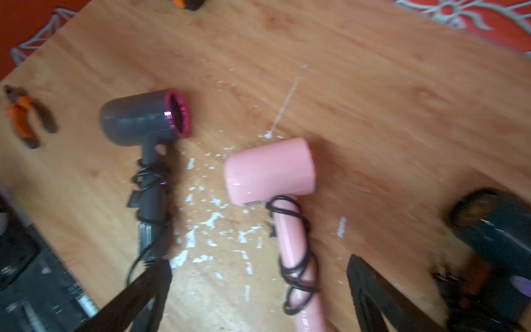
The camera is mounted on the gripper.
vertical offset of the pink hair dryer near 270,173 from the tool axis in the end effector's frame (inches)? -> 1.0 down
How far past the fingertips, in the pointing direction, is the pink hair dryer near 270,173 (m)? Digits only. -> 0.137
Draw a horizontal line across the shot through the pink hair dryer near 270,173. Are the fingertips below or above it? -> below
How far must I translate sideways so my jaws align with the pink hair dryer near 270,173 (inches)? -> 0.4 to the right
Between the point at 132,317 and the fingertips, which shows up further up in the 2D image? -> the fingertips
